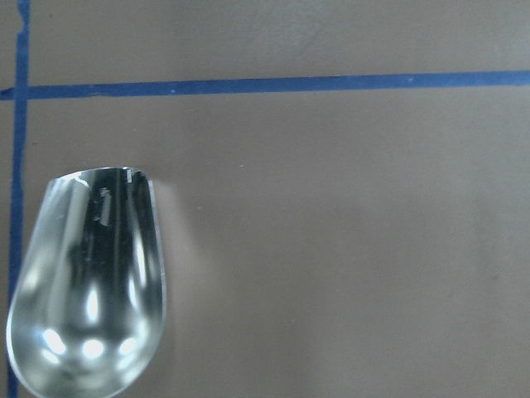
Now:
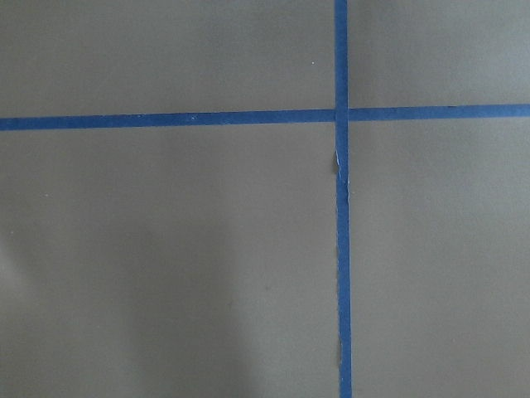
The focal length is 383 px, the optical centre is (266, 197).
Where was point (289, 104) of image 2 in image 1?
[520, 64]
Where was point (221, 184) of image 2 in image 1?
[441, 155]
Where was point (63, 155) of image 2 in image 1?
[261, 121]
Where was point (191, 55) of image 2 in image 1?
[408, 10]
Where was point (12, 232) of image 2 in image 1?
[199, 207]
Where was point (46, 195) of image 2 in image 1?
[240, 165]
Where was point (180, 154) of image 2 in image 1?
[394, 120]
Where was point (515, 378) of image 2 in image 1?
out of view
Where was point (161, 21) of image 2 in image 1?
out of view
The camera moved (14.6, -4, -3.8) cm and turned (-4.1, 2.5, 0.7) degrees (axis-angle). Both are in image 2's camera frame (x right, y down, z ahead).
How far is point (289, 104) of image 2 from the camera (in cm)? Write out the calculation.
In image 1: (520, 64)
Lens distortion: small
Without the rotation = (520, 64) rotated by (4.1, -2.5, -0.7) degrees = (501, 34)
Parallax in x = 501 - 289 = 212 px
Pixels from centre = 501 - 266 = 235 px
Depth = (focal length * move right - pixels from centre * move ahead) / parallax = (383 * 14.6 - 235 * (-3.8)) / 212 = (5591.8 - (-893)) / 212 = 6484.8 / 212 = 30.6 cm
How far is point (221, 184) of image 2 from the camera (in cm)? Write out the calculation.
In image 1: (441, 155)
Lens distortion: small
Without the rotation = (441, 155) rotated by (4.1, -2.5, -0.7) degrees = (422, 126)
Parallax in x = 422 - 221 = 201 px
Pixels from centre = 422 - 266 = 156 px
Depth = (focal length * move right - pixels from centre * move ahead) / parallax = (383 * 14.6 - 156 * (-3.8)) / 201 = (5591.8 - (-592.8)) / 201 = 6184.6 / 201 = 30.8 cm
